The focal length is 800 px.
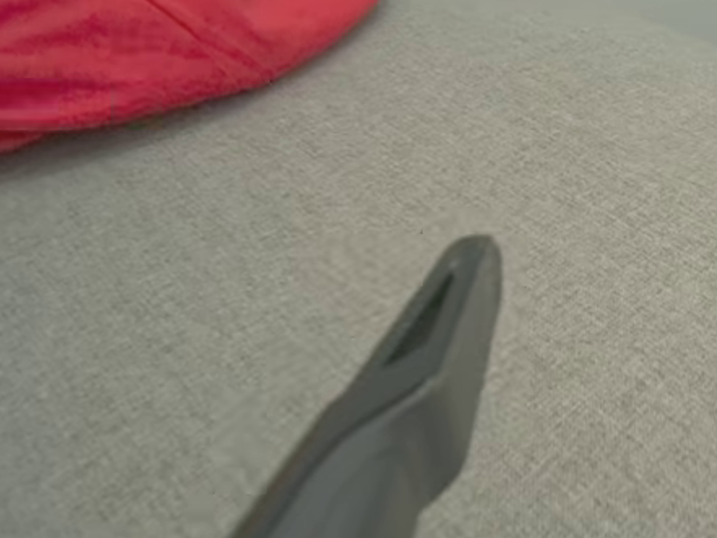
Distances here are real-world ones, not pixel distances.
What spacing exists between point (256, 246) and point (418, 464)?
16.7 cm

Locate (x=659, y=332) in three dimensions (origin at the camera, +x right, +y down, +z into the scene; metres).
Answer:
(0.073, 0.017, 0.193)

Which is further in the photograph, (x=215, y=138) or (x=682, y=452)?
(x=215, y=138)

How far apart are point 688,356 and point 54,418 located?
0.471ft

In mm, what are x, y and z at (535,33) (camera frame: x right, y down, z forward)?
(77, -106, 354)

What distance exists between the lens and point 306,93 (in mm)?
318

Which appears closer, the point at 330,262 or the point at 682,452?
the point at 682,452

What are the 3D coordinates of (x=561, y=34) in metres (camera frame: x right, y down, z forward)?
(0.089, -0.107, 0.355)

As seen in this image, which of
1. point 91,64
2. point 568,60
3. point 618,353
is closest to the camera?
point 618,353

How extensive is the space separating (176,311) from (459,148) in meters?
0.100

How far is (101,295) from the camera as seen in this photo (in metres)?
0.240

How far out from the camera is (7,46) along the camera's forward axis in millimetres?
286

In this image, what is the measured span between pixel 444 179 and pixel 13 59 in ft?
0.442

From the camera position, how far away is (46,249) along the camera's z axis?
0.261 metres

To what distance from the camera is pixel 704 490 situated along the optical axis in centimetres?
15.7

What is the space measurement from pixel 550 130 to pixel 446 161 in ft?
0.135

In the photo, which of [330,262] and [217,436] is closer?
[217,436]

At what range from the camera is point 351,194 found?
0.259 meters

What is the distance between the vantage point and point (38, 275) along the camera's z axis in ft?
0.827

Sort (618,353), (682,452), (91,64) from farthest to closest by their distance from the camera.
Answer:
(91,64) > (618,353) > (682,452)

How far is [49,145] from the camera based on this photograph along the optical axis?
30.8 cm

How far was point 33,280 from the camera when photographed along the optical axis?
25.0 cm
